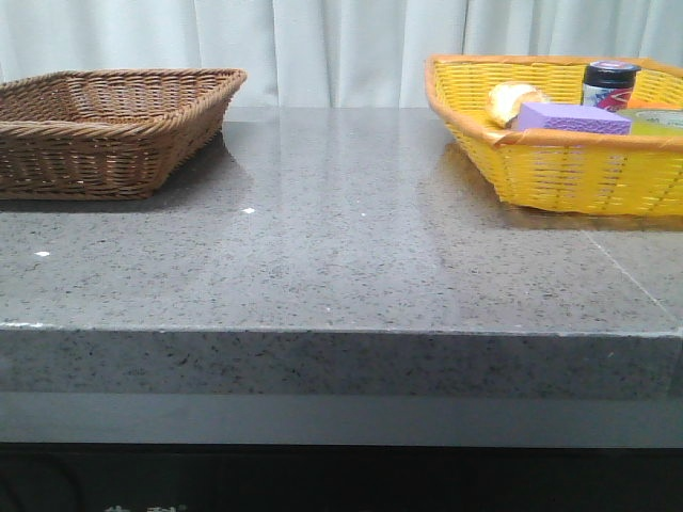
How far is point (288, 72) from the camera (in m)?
0.812
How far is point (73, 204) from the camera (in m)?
0.411
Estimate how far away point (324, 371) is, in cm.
25.9
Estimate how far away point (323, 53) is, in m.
0.804
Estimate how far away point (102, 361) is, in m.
0.259
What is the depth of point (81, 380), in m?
0.264
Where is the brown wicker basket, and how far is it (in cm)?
(186, 108), 66.9 cm
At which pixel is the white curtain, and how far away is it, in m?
(290, 53), 0.798 m
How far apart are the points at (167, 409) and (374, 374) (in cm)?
12.2
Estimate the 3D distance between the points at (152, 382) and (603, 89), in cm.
49.8
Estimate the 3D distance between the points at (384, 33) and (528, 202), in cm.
53.5
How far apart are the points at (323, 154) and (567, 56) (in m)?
0.399
